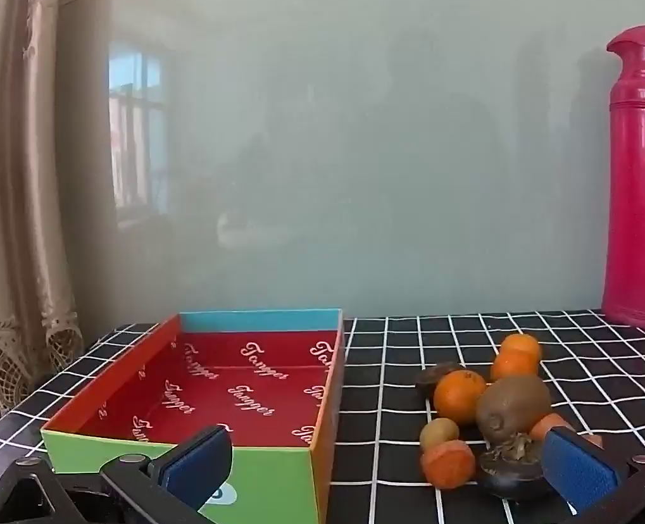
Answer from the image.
### How far off is point (x=302, y=54) from whoever took this picture (centimeters)?
60.0

### how far between point (x=175, y=321) and point (x=211, y=238)
(Unit: centimeters)
22.9

### Is point (x=27, y=364) in excess of 27 cm from the lens? True or false?
true

### Is point (x=175, y=321) at a shallower depth than point (x=211, y=238)? True or false?
true

### What's the distance between point (x=302, y=54) and point (x=286, y=488) (centimeters)?
55.1

